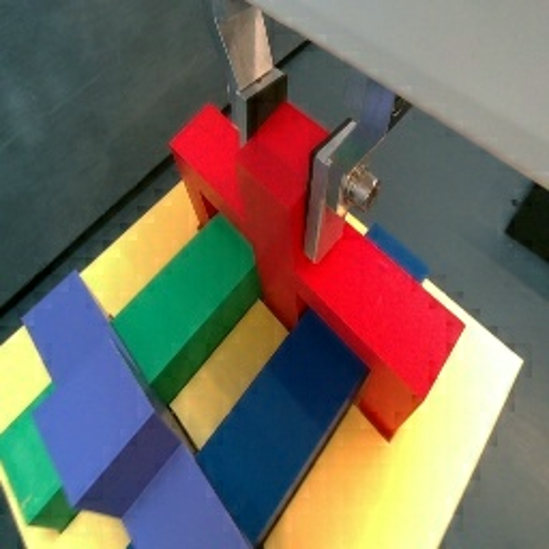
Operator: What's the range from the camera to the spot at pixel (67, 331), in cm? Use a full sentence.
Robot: The distance from the camera to the spot at pixel (67, 331) is 15.9 centimeters.
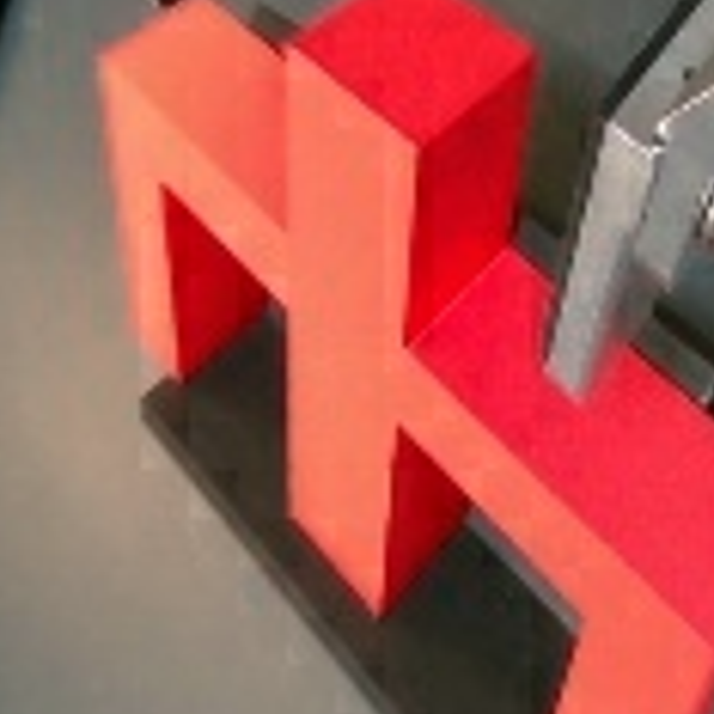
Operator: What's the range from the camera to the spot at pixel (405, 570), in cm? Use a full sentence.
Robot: The distance from the camera to the spot at pixel (405, 570) is 21.7 centimeters.
